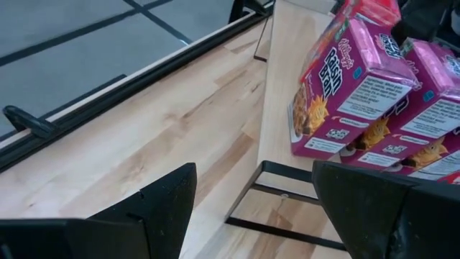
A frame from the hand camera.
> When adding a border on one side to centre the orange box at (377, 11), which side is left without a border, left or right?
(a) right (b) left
b
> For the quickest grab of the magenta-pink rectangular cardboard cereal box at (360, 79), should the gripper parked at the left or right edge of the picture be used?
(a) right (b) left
a
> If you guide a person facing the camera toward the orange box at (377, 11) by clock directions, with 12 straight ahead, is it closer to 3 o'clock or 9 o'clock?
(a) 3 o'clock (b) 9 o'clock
b
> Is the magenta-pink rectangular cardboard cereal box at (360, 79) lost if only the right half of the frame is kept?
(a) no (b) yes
a
